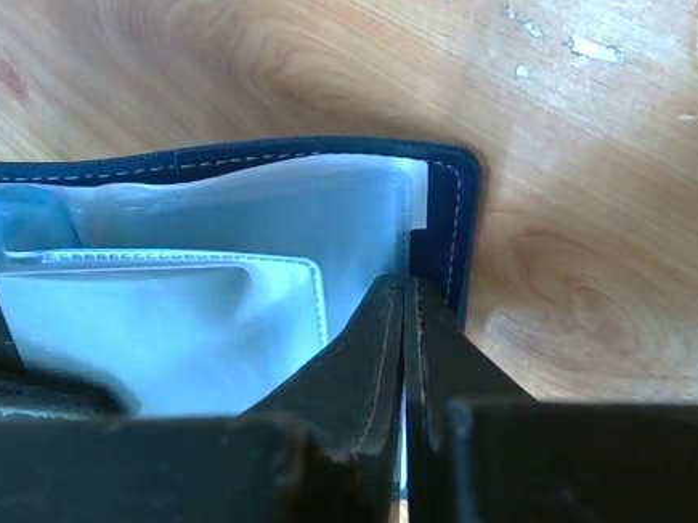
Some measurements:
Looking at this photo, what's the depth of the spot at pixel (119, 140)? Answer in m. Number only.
0.206
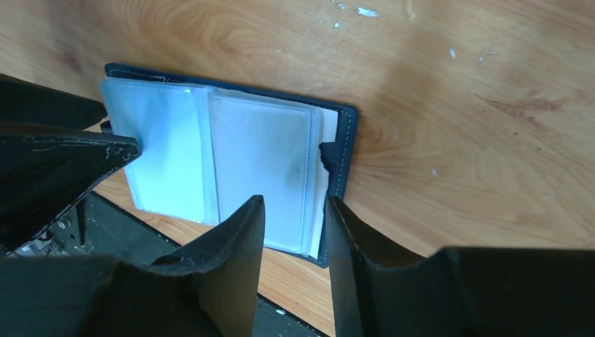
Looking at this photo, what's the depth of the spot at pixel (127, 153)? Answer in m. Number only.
0.179
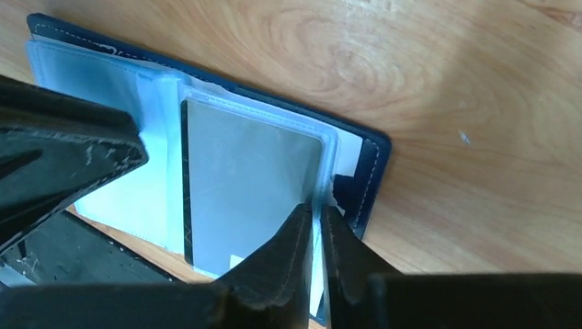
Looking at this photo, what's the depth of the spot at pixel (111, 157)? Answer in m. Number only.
0.149
